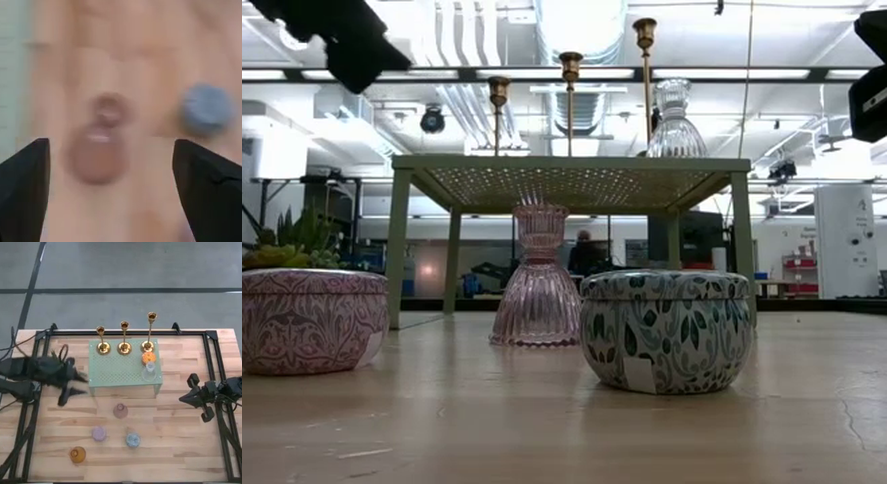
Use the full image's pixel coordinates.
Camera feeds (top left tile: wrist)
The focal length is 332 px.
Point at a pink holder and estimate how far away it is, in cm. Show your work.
Pixel: (100, 146)
Edge pixels: (73, 135), (125, 141)
Size in the image = √((125 − 73)² + (141 − 135)²) = 52 px
Physical size ≈ 6.1 cm
Distance from the camera = focal length × physical size ÷ size in the image = 332 × 6.1 ÷ 52 = 38.9 cm
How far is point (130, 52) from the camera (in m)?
0.49
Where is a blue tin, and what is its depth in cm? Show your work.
Pixel: (205, 107)
Edge pixels: (199, 137), (215, 87)
Size in the image = √((215 − 199)² + (137 − 87)²) = 52 px
Physical size ≈ 6.3 cm
Distance from the camera = focal length × physical size ÷ size in the image = 332 × 6.3 ÷ 52 = 40.2 cm
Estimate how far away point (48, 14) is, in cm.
51.2
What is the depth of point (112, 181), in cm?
35.5
